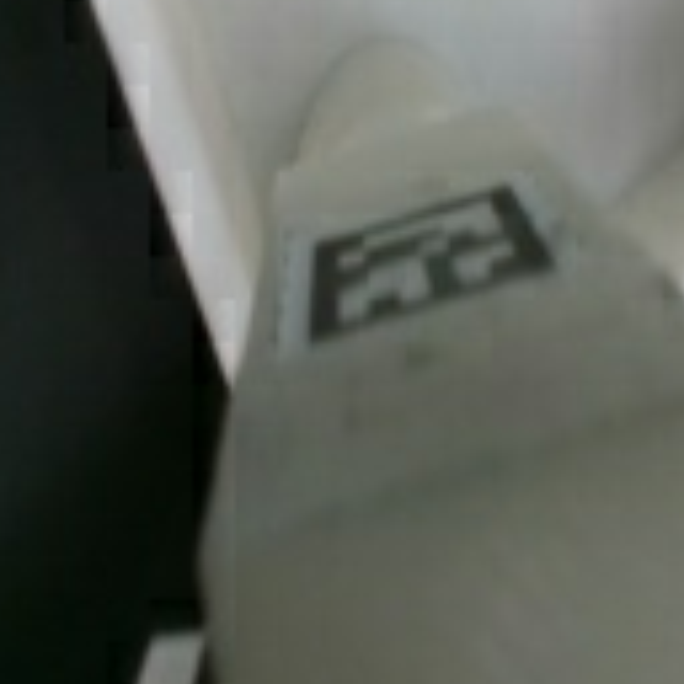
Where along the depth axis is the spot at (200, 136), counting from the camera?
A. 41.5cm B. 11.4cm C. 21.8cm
B. 11.4cm
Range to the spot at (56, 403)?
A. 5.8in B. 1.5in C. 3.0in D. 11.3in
A. 5.8in
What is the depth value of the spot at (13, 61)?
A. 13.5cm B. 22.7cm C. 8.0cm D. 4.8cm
A. 13.5cm
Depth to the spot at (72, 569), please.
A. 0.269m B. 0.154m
B. 0.154m
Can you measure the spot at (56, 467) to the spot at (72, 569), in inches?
0.4in
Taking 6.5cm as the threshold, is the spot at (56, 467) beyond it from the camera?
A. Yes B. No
A. Yes
